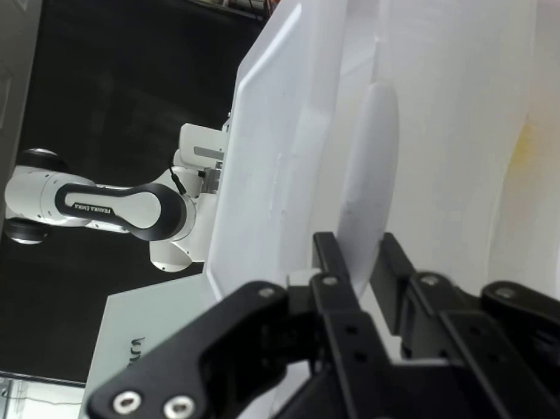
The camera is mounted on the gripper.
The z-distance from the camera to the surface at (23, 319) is one hundred eighty-eight centimetres.
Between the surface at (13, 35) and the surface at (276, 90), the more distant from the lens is the surface at (13, 35).
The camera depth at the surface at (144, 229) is seventy-eight centimetres.
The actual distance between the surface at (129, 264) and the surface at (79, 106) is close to seventy-seven centimetres.
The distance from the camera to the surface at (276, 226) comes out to twenty-four centimetres.
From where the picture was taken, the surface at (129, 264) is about two hundred centimetres away.
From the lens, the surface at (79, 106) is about two hundred five centimetres away.
